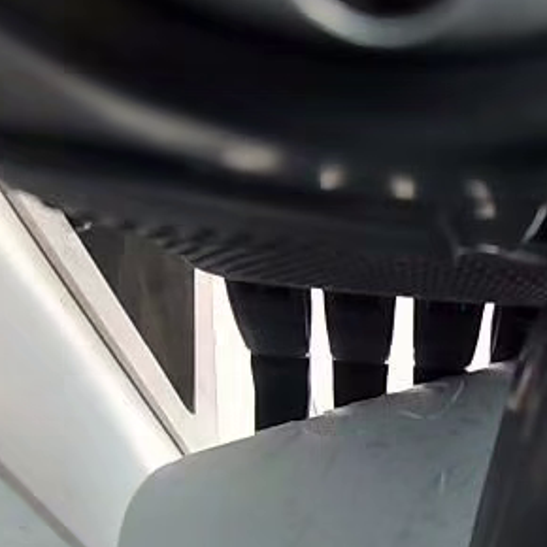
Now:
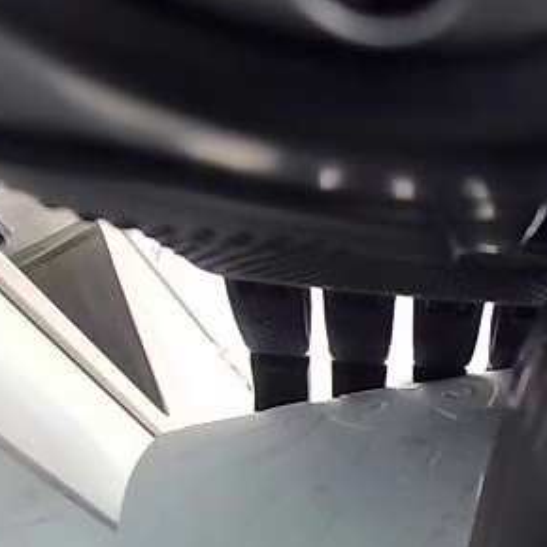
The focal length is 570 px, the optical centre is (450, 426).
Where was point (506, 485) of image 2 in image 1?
on the gripper
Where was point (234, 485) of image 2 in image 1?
out of view
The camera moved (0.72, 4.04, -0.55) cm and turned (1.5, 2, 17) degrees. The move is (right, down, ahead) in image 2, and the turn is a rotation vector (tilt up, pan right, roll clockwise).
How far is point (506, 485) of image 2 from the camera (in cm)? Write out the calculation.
In image 1: it moves with the camera, so can't triangulate
Depth ≈ 6.3 cm
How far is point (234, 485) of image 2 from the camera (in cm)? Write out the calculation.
In image 1: out of view, so can't triangulate
Depth ≈ 10.4 cm
